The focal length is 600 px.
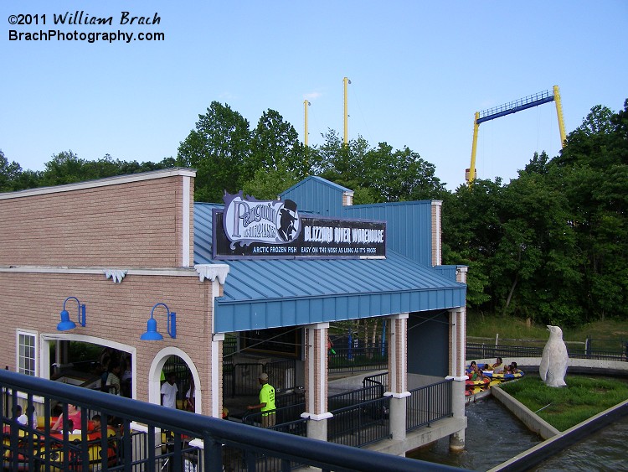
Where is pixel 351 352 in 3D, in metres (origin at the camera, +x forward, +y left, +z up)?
(25.73, -1.59, -4.98)

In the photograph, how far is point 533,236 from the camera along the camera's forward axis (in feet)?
132

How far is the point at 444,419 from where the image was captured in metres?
16.9

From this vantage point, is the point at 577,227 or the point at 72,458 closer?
the point at 72,458

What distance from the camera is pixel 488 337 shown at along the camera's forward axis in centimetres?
3778

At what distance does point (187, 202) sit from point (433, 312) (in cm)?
955

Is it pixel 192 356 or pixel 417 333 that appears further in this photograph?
pixel 417 333

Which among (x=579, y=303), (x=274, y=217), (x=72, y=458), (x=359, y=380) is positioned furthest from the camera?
(x=579, y=303)

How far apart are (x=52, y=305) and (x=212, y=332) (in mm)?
5532

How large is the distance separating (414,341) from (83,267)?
999cm

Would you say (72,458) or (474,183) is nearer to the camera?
(72,458)

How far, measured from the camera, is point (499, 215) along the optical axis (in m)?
41.9

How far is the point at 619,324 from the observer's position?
37500mm

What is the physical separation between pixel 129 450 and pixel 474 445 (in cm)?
1666

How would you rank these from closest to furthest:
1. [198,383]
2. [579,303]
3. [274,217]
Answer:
[198,383], [274,217], [579,303]

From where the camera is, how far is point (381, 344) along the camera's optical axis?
26.3 meters

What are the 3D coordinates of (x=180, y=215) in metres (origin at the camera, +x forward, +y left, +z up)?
(11.22, 2.49, 0.39)

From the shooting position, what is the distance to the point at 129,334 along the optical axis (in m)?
12.0

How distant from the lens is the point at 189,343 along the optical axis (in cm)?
1073

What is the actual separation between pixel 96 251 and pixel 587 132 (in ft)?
162

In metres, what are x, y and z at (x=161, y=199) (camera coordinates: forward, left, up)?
(11.53, 2.93, 0.71)

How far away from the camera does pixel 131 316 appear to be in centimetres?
1195

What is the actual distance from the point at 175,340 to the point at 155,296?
1016 mm
